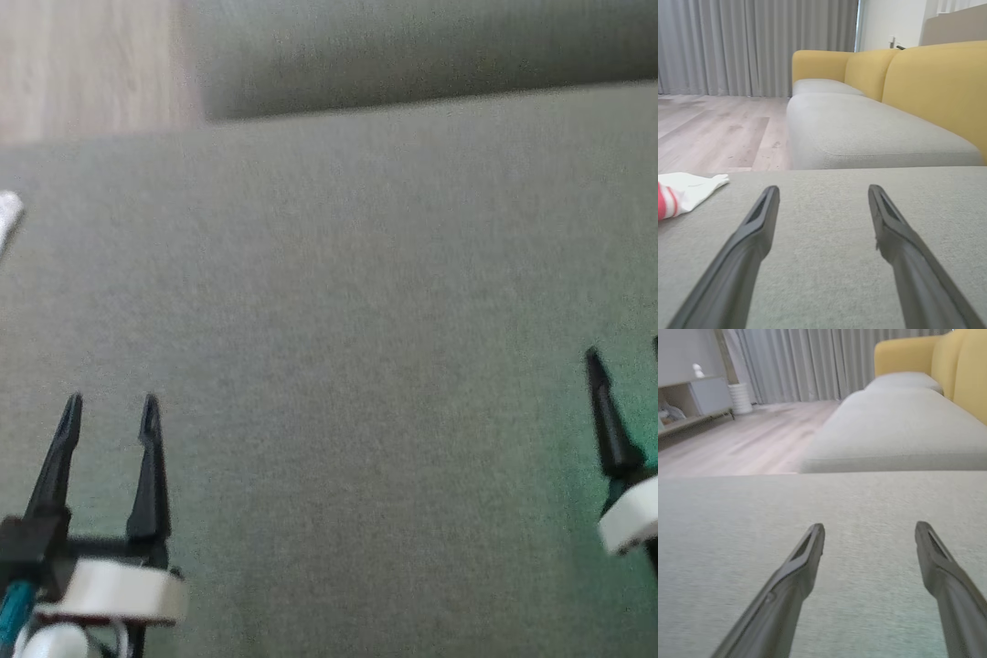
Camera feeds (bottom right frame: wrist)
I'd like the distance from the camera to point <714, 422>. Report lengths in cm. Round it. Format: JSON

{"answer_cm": 312}

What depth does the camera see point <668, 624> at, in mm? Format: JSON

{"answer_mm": 184}

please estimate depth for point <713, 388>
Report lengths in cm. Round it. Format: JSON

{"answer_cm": 273}

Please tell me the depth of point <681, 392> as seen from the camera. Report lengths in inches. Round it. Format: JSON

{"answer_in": 99}

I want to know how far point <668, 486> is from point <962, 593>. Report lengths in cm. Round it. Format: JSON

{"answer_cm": 51}

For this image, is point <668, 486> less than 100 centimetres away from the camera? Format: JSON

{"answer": true}

